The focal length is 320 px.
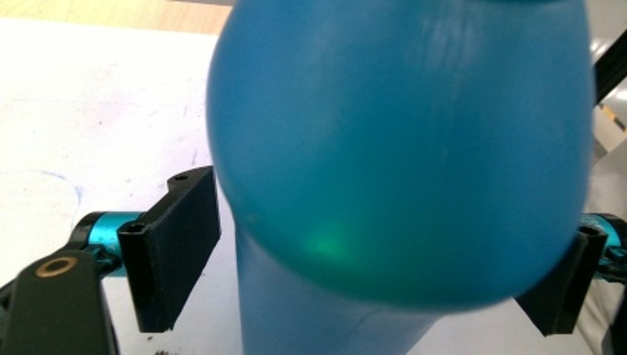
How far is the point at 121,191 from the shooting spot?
0.685 ft

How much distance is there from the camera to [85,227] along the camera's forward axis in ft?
0.252

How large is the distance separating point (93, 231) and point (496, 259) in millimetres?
91

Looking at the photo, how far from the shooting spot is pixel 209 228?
4.12 inches

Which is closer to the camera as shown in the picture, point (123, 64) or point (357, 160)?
point (357, 160)

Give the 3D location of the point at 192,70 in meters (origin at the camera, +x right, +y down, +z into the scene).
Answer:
(-0.113, -0.101, 0.301)

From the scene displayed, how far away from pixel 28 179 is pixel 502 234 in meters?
0.261

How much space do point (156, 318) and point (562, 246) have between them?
96 millimetres

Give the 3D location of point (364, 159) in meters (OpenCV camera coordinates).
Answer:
(0.010, -0.004, 0.065)

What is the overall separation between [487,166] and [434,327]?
5.91 inches

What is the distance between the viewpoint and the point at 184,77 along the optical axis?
293 mm

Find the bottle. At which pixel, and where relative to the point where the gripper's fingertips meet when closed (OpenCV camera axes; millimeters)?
(400, 148), offset (8, -13, -49)

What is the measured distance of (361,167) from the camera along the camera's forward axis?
0.065 m

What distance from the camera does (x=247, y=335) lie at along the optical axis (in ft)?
0.485

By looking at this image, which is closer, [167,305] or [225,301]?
[167,305]

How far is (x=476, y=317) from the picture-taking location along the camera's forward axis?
0.191 metres

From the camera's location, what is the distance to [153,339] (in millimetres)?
158

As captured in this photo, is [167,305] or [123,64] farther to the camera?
[123,64]
